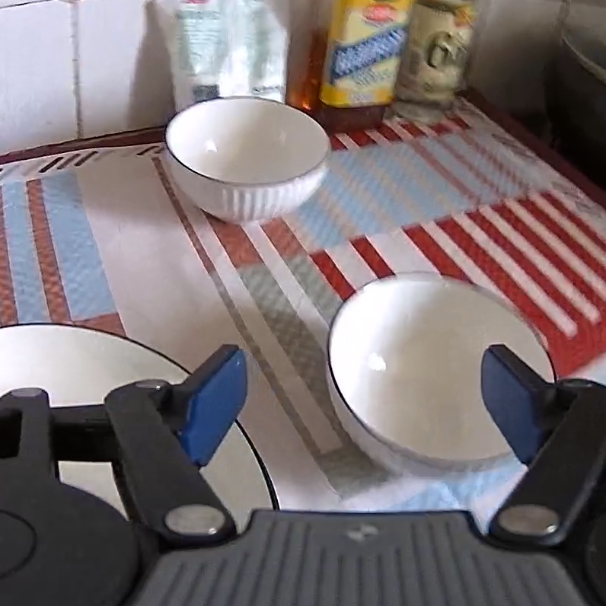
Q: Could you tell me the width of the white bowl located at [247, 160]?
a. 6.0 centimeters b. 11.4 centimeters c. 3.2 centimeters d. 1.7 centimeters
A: b.
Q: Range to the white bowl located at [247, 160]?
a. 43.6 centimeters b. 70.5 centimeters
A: a.
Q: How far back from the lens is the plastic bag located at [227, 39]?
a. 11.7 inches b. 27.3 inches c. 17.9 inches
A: c.
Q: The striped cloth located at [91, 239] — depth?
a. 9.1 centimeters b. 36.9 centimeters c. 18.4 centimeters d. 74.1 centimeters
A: b.
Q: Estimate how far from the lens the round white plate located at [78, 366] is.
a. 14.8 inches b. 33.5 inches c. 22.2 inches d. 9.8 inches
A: d.
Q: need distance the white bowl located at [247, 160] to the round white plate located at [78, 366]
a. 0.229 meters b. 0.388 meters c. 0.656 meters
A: a.
